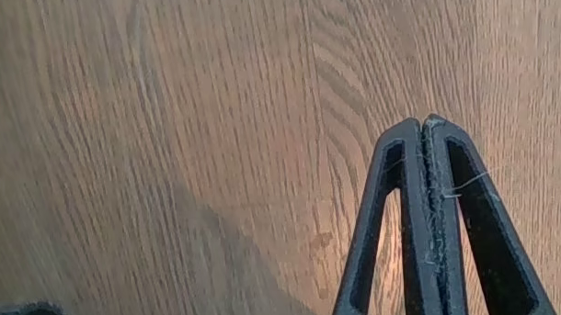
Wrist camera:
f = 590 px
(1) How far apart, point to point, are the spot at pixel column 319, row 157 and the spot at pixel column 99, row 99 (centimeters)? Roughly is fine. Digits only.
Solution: 18
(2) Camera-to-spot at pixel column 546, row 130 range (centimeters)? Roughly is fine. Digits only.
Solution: 45
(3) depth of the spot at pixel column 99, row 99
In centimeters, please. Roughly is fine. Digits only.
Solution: 50
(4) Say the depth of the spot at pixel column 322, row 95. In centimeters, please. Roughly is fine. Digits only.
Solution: 47
